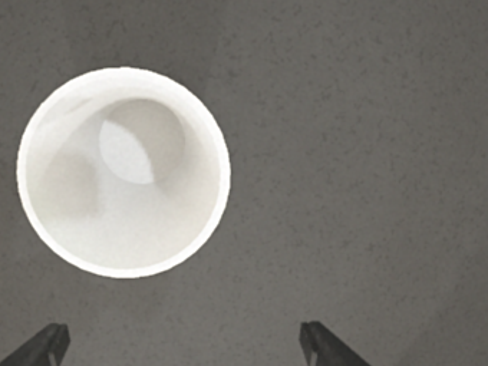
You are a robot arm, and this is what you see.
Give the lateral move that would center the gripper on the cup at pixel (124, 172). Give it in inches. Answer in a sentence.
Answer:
Centering the tool tip on the cup at pixel (124, 172) calls for a sideways translation of 1.5 inches left.
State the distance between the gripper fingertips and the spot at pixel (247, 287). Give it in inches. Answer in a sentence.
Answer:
From the end effector fingertips to the spot at pixel (247, 287) it is 6.0 inches.
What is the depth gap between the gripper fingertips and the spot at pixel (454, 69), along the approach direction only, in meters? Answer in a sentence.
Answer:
The axial distance from the jaws to the spot at pixel (454, 69) is 0.141 meters.
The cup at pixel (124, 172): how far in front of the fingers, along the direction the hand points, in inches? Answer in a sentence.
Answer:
The axial distance from the jaws to the cup at pixel (124, 172) is 5.0 inches.
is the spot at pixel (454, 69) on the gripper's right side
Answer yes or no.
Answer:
yes
